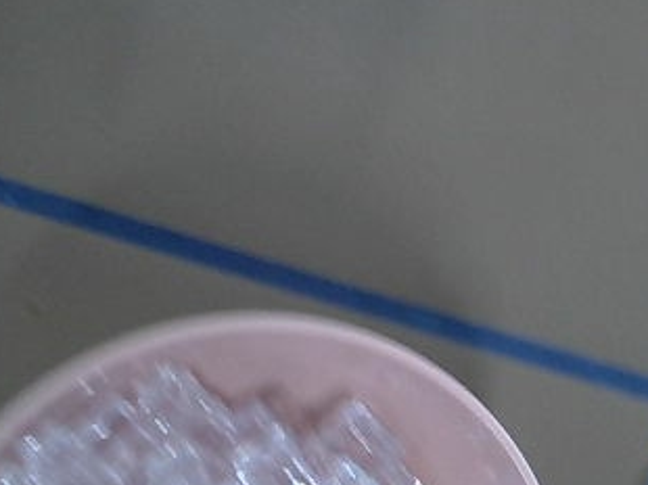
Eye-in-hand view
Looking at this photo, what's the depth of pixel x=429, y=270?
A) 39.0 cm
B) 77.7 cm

A

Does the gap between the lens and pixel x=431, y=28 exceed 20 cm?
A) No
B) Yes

B

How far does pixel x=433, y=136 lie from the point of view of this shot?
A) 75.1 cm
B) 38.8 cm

B

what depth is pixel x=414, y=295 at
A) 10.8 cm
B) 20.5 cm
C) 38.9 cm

C

